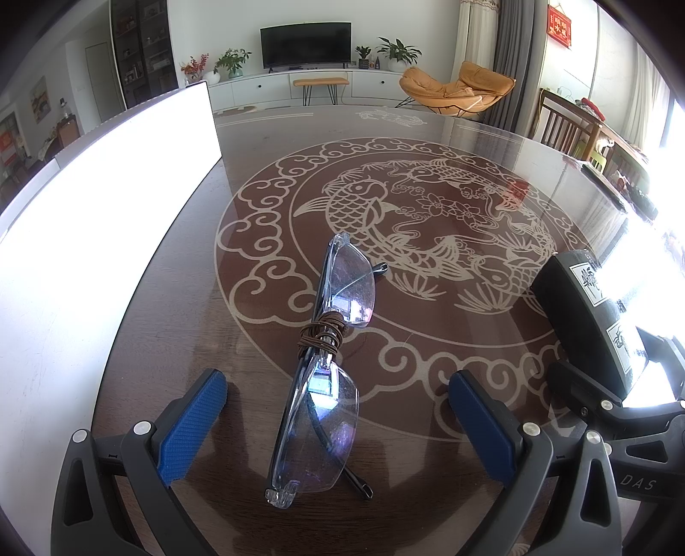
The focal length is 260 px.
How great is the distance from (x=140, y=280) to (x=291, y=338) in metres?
0.123

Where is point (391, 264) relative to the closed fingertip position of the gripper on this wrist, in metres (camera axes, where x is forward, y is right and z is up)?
(0.022, 0.034, 0.054)

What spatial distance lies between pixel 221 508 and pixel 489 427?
10.9cm

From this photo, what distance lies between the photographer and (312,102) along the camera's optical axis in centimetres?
204.0

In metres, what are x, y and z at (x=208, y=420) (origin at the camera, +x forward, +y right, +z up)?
(0.086, -0.049, -0.049)

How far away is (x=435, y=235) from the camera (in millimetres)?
170

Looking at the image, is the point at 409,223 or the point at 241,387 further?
the point at 409,223

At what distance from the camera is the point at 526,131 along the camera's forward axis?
1497 mm

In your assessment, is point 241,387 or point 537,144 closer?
point 241,387

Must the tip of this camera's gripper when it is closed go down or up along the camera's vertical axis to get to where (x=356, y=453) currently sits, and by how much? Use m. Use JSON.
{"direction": "down", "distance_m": 0.029}

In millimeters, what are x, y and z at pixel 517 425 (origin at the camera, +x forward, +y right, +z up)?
(62, 58, -41)

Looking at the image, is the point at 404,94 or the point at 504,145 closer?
the point at 504,145

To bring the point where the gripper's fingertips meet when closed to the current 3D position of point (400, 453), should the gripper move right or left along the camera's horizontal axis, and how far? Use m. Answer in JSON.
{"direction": "right", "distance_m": 0.027}

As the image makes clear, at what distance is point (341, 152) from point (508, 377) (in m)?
0.254

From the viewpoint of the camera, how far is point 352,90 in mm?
1950

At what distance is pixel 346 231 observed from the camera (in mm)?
171

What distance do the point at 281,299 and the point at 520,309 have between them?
0.144 m

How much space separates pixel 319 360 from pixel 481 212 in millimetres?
189

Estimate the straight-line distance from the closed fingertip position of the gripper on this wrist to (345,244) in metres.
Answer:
0.063

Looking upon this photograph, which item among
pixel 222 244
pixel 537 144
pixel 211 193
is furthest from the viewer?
pixel 537 144

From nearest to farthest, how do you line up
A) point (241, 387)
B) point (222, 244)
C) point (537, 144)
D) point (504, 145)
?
point (241, 387), point (222, 244), point (504, 145), point (537, 144)

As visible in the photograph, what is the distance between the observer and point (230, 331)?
4.99 inches

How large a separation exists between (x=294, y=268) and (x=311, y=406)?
8.9cm

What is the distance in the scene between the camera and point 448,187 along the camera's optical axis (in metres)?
0.211

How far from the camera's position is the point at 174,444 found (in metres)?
0.060

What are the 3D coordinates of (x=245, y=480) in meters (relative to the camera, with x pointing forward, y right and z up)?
(0.085, -0.037, -0.076)

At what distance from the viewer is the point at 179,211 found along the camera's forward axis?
0.192 metres
